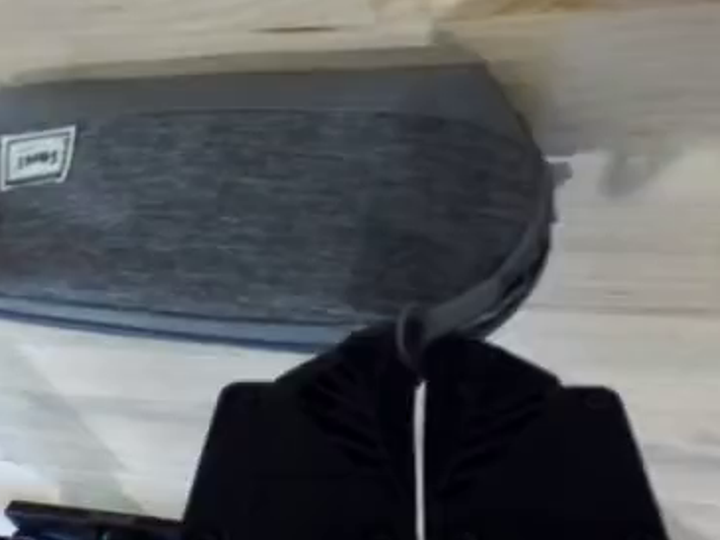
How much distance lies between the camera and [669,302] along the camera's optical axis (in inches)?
11.68

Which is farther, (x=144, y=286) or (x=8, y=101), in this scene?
(x=8, y=101)

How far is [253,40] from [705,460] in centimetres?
29.8

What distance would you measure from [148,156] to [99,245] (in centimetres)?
3.4

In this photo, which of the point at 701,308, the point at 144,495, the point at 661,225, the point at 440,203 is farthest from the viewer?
the point at 144,495

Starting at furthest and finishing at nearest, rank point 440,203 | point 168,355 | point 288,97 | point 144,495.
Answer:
point 144,495 > point 168,355 > point 288,97 > point 440,203

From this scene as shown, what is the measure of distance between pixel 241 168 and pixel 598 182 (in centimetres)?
13.2

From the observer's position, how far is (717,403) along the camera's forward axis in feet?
1.082

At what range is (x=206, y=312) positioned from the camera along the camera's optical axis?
223 millimetres

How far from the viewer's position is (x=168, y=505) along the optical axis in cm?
54.7

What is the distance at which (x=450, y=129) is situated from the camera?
0.230 m

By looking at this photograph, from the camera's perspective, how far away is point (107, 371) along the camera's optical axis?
0.444m

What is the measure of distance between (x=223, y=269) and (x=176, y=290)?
0.016 meters

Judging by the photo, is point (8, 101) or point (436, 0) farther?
point (8, 101)

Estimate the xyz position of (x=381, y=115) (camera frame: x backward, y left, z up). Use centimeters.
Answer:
(-23.5, -0.7, 5.0)

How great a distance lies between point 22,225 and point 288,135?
0.332ft

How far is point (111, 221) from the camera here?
9.75 inches

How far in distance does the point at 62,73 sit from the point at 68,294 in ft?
0.357

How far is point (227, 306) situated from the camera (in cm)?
22.3

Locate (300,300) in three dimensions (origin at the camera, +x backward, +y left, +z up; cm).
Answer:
(-22.4, 1.8, -1.0)

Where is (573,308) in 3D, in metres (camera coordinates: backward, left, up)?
(-0.313, -0.095, -0.017)

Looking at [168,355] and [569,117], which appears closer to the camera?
[569,117]

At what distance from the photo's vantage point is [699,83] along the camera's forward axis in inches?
9.16
